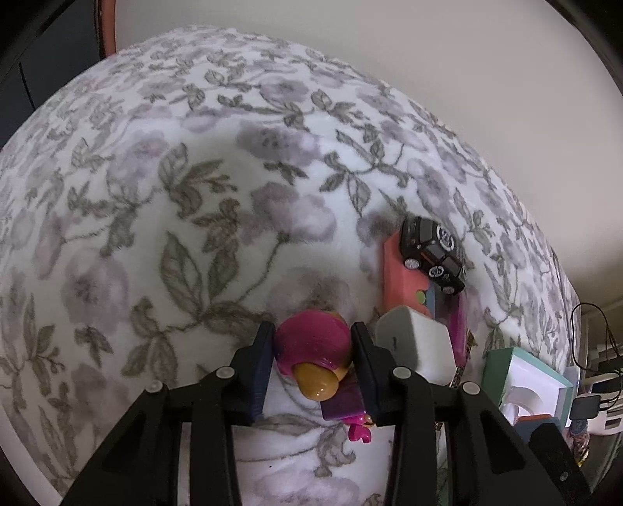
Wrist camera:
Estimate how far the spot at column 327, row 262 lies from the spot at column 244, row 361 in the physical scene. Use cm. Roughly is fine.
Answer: 10 cm
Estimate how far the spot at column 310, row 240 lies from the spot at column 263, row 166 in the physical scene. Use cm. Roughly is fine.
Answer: 7 cm
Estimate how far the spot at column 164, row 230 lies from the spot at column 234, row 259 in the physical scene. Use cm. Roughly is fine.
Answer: 6 cm
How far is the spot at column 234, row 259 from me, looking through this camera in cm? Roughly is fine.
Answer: 15 cm
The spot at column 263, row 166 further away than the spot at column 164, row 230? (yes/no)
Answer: Yes
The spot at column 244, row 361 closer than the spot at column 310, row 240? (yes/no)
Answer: Yes
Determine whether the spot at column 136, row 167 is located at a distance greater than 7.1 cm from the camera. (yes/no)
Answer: Yes
